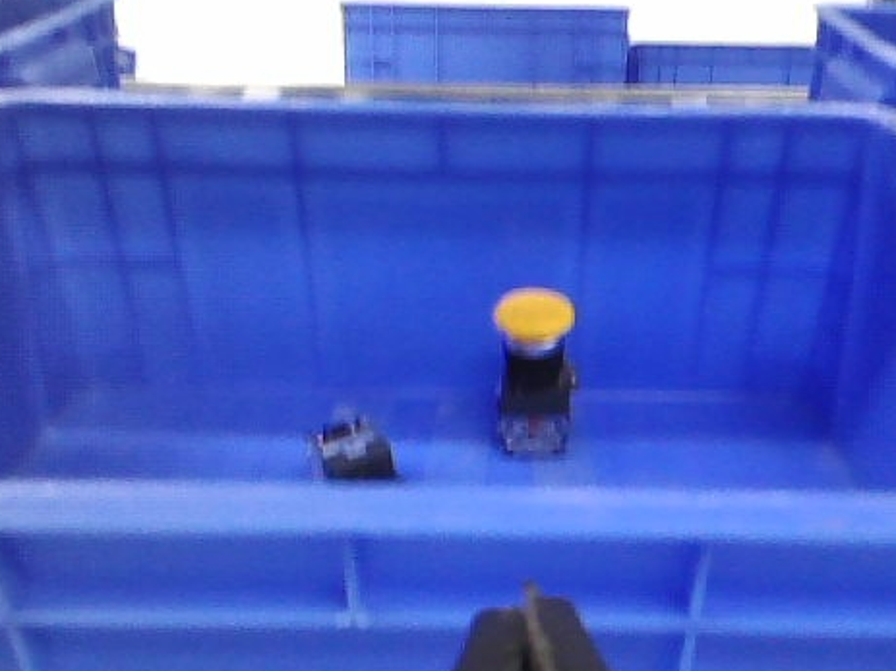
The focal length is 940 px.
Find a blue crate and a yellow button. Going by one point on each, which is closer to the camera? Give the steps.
Blue crate: pixel (488, 45), depth ≈ 107.7 cm
Yellow button: pixel (533, 316), depth ≈ 41.4 cm
Comparison: 41.4 < 107.7
Closer to the camera: yellow button
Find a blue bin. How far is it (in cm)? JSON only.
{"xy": [664, 64], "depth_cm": 125.6}
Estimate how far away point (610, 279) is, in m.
0.448
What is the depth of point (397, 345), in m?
0.464
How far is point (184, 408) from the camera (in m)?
0.464
